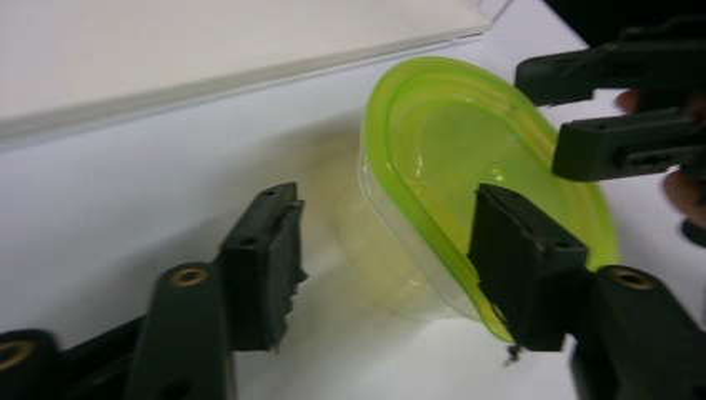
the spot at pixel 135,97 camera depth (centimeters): 14
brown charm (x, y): not in the image
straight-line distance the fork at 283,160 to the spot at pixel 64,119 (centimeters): no fork in this image
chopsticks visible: NO
